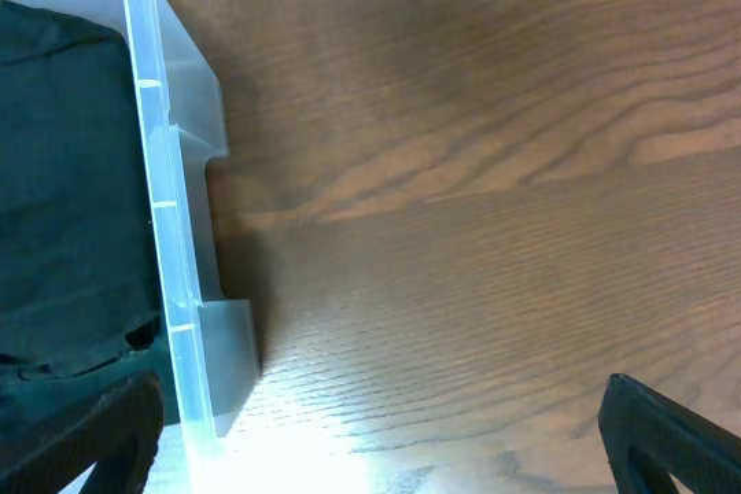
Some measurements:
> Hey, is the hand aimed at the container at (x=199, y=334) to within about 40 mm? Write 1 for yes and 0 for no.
0
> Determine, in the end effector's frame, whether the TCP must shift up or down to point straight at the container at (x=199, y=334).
down
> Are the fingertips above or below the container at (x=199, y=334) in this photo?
below
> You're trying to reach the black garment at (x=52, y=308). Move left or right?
left
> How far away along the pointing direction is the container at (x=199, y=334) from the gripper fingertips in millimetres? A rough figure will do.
80 mm
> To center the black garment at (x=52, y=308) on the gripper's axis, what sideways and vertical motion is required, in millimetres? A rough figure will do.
left 175 mm, then down 57 mm
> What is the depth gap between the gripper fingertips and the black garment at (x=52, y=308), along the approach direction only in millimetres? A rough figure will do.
126 mm
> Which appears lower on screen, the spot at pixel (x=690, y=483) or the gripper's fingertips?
the spot at pixel (x=690, y=483)
